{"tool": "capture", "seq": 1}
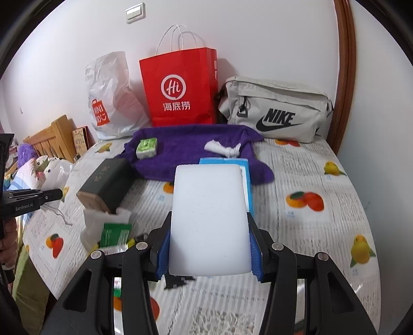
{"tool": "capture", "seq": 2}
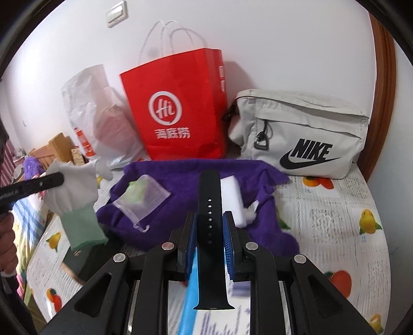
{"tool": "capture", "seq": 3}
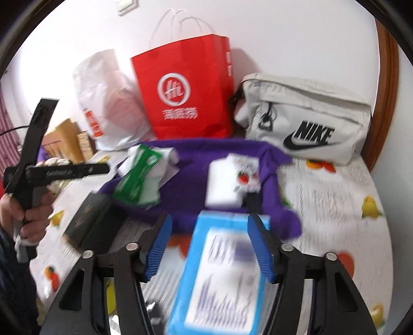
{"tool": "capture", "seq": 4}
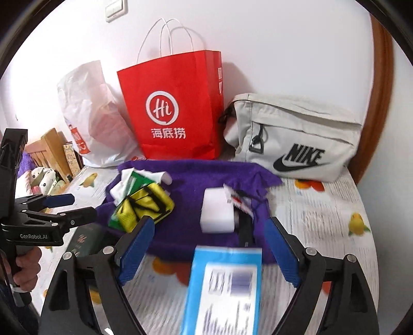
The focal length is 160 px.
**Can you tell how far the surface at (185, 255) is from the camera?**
Roughly 216mm.

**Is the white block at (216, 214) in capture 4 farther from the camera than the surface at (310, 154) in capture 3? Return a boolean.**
False

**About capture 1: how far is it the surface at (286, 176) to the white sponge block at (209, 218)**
Roughly 283mm.

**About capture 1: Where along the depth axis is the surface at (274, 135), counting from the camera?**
Roughly 439mm.

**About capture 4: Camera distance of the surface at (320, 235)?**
Roughly 234mm.

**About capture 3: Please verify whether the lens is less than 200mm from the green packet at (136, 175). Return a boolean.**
False

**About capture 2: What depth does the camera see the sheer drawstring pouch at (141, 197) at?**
Roughly 306mm.

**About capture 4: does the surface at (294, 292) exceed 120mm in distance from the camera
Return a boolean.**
True

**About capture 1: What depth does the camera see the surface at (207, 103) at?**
Roughly 446mm.

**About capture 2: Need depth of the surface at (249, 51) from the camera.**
Roughly 296mm.

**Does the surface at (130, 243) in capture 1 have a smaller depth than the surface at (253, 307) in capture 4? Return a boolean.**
False

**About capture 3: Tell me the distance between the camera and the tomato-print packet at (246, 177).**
Roughly 242mm.

